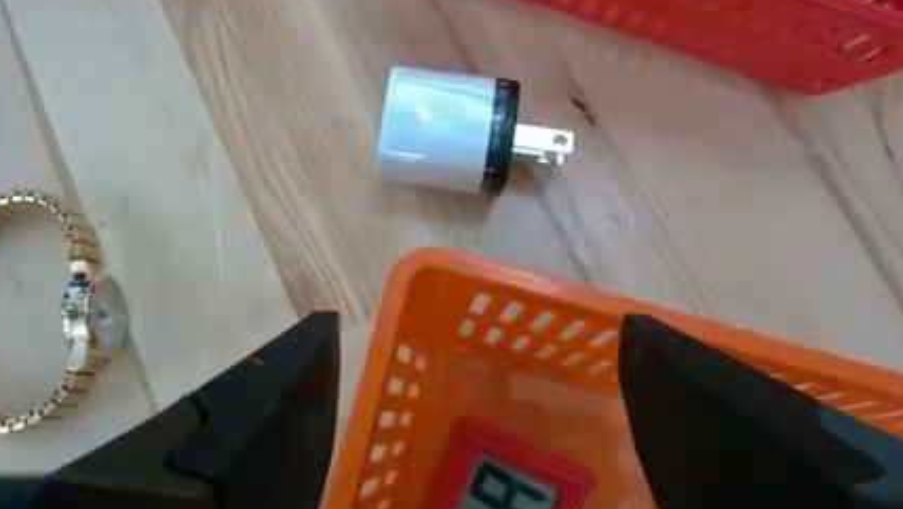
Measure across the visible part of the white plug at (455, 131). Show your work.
Real size ≈ 5.2 cm
Endpoints: (379, 121), (574, 148)
Size in the image = √((574 − 379)² + (148 − 121)²) = 197 px
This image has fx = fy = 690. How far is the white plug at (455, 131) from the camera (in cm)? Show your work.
Distance = focal length × real size ÷ size in the image = 690 × 5.2 ÷ 197 = 18.2 cm
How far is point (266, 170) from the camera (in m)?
0.20
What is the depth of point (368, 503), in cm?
14.2
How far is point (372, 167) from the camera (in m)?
0.20
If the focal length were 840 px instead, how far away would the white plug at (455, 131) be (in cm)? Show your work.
Distance = focal length × real size ÷ size in the image = 840 × 5.2 ÷ 197 = 22.2 cm
